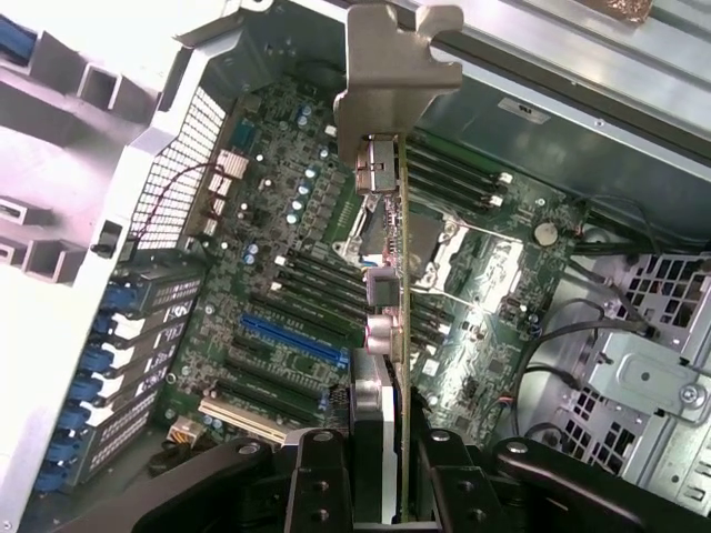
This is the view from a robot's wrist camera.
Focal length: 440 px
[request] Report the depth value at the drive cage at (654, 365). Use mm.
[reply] 299
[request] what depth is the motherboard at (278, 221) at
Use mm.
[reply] 375
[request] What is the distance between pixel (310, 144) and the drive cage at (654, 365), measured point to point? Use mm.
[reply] 308
